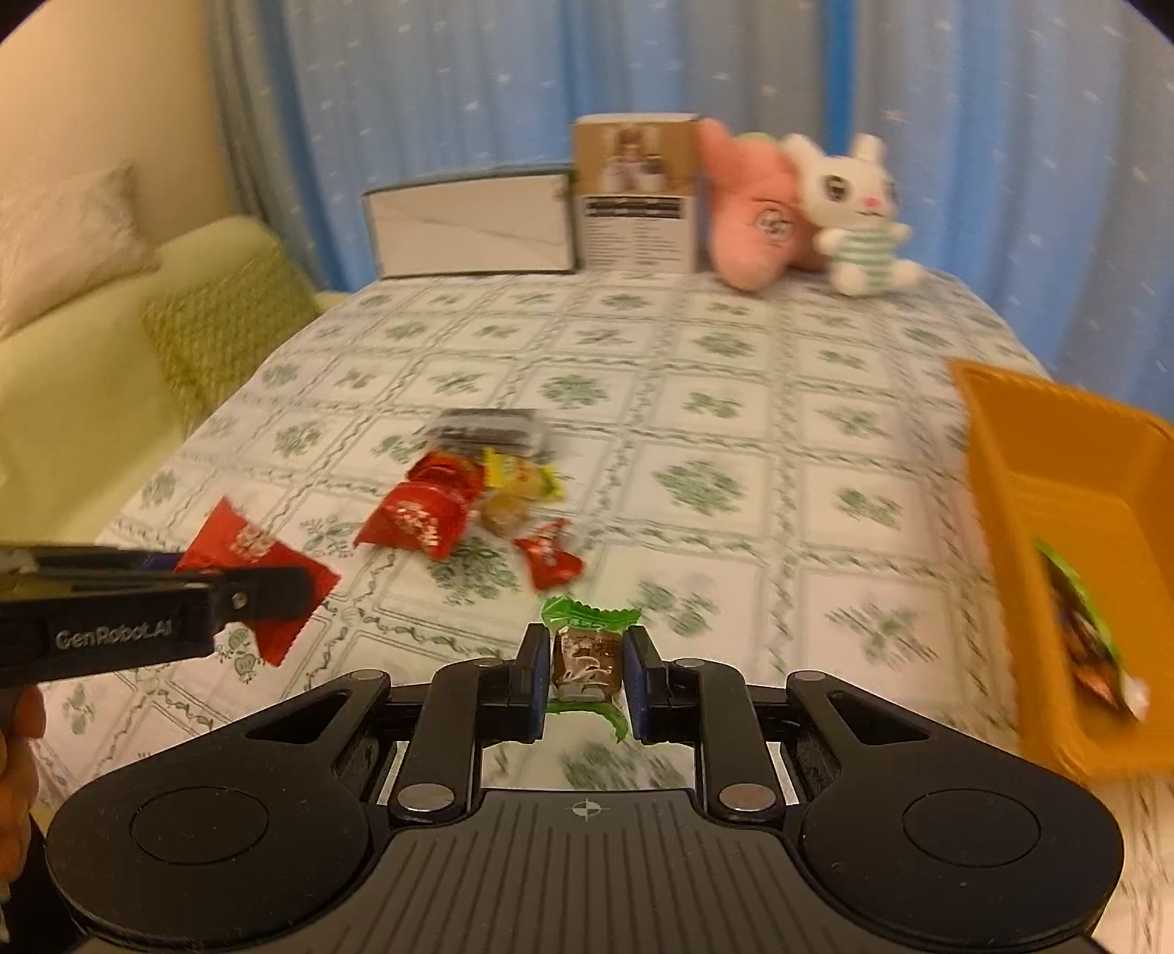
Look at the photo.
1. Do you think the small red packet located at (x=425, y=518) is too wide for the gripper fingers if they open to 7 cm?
No
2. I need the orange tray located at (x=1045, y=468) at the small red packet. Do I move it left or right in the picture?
Left
